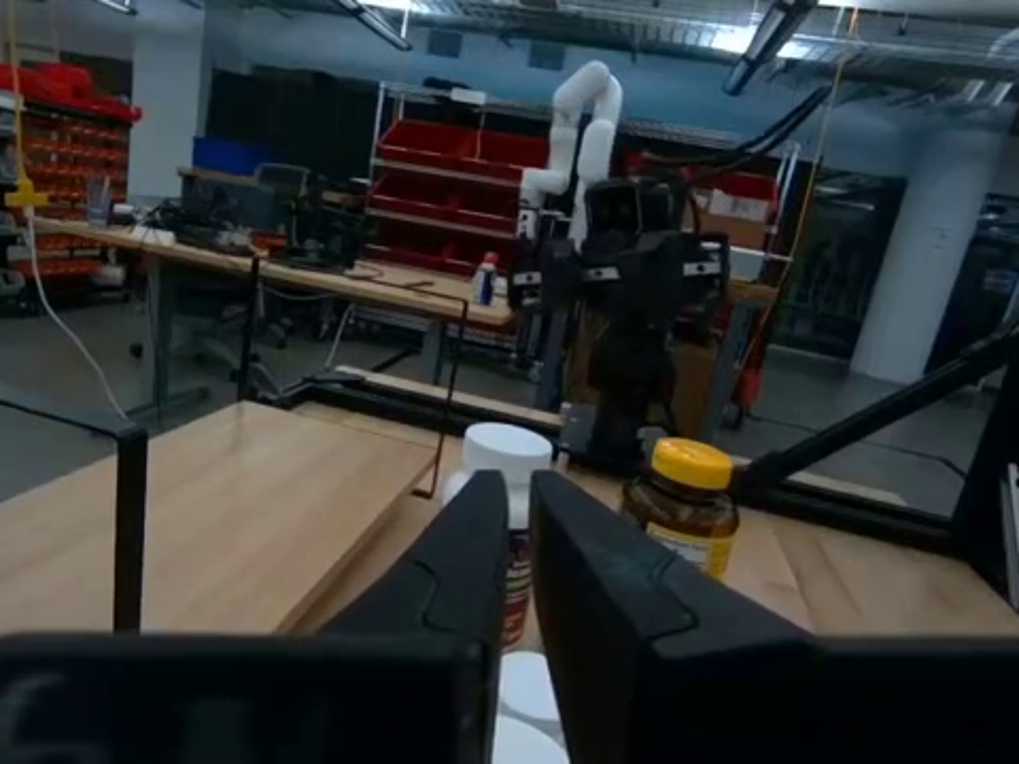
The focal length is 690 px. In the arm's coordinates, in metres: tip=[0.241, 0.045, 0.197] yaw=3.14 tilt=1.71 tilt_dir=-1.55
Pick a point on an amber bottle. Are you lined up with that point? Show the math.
Amber bottle: at (688, 506)
Spot straight below the gripper: below the picture
Gap right in the picture: about 0.148 m
Gap up in the picture: about 0.293 m
Picture right, in the arm's axes = (cos(yaw), sin(yaw)) = (cos(3.14), sin(3.14)) = (-1.000, 0.002)
Picture up, in the arm's axes = (-sin(yaw), cos(yaw)) = (-0.002, -1.000)
Move = gap right * picture right + gap up * picture up = 0.148 * (-1.000, 0.002) + 0.293 * (-0.002, -1.000) = (-0.149, -0.293) m
Target = tip + move = (0.241, 0.045) + (-0.149, -0.293) = (0.092, -0.248) m
Length of the move = sqrt((-0.149)^2 + (-0.293)^2) = 0.329 m
Lined up (within 0.02 m)? 0.329 >= 0.02, so no
